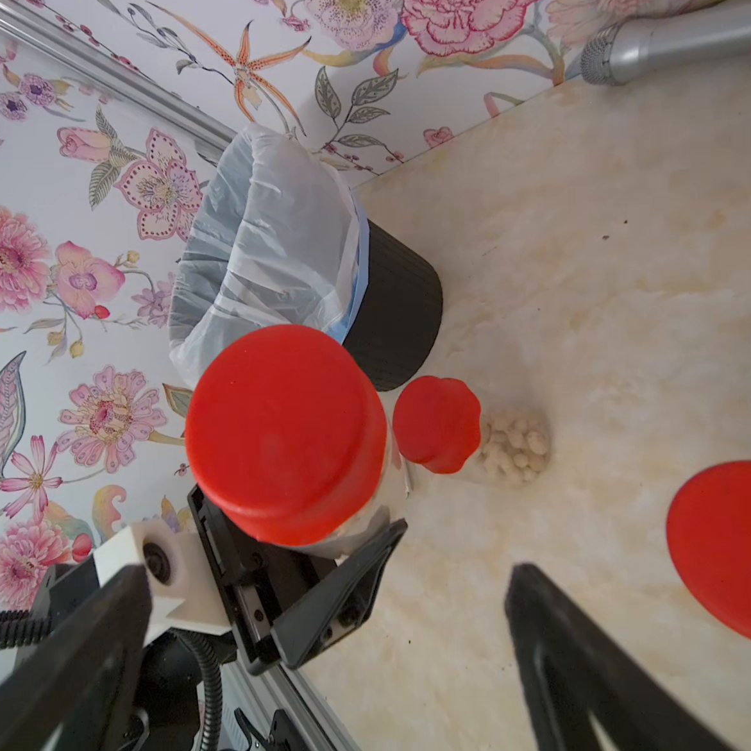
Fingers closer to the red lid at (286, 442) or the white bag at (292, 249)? the red lid
